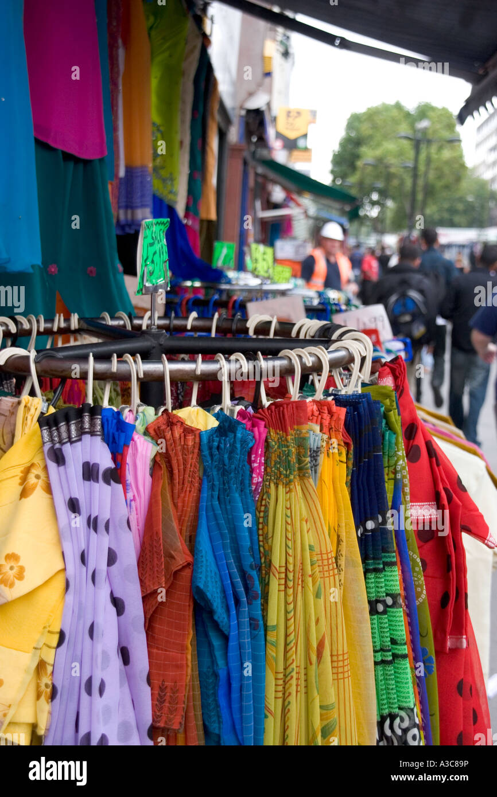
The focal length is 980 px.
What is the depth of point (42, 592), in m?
1.262
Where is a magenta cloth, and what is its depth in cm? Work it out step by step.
Pixel: (255, 449)
Edges: (251, 413), (256, 500)
Size in the image = √((256 - 251)² + (500 - 413)²) = 87 px
Real size ≈ 12.6 cm
Depth = focal length · real size / size in the image = 980 · 12.6 / 87 = 141.9 cm
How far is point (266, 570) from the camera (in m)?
1.388
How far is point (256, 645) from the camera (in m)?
1.330
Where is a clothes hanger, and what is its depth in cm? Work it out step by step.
Pixel: (245, 372)
Edges: (233, 417), (239, 352)
Size in the image = √((239 - 233)² + (417 - 352)²) = 65 px
Real size ≈ 9.6 cm
Depth = focal length · real size / size in the image = 980 · 9.6 / 65 = 144.7 cm
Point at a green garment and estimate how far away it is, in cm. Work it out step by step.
Pixel: (419, 589)
Edges: (381, 385), (439, 742)
Size in the image = √((439 - 381)² + (742 - 385)²) = 362 px
Real size ≈ 56.4 cm
Depth = focal length · real size / size in the image = 980 · 56.4 / 362 = 152.7 cm
